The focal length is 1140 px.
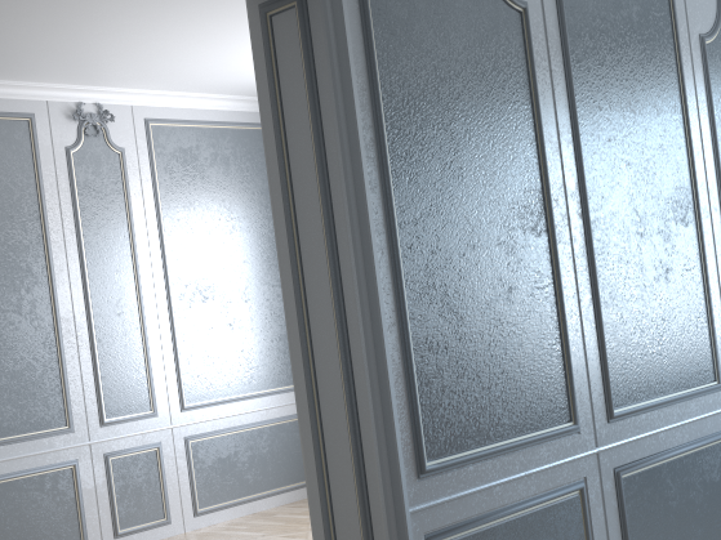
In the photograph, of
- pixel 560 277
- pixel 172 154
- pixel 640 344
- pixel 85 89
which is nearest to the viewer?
pixel 560 277

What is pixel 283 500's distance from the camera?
7.61 meters

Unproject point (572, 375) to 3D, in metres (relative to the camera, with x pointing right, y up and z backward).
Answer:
(0.70, -0.35, -3.77)

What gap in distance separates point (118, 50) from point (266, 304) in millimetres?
2235

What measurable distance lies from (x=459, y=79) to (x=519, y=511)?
1.34 metres

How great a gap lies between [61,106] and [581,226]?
385 centimetres

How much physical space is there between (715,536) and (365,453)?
190cm

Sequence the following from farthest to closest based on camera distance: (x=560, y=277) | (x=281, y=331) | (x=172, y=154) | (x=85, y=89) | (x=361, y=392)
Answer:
(x=281, y=331) → (x=172, y=154) → (x=85, y=89) → (x=560, y=277) → (x=361, y=392)

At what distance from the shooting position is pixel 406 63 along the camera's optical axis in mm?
3364

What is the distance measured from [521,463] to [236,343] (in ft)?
13.6

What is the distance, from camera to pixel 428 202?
3363 mm

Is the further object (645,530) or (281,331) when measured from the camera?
(281,331)

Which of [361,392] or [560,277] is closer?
[361,392]

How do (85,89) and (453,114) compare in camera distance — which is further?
(85,89)

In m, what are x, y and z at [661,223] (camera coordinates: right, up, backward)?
(1.14, 0.17, -4.33)

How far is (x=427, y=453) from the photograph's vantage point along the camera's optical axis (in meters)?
3.24

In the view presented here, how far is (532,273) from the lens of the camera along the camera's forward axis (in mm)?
3695

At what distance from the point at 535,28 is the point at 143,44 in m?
2.77

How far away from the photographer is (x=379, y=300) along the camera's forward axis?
3.15 meters

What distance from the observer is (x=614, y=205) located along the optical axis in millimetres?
4101

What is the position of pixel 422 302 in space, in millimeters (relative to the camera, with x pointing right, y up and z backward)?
(179, -93, -3295)

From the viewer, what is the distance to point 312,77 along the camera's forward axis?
10.5 ft

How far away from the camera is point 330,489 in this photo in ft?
10.7
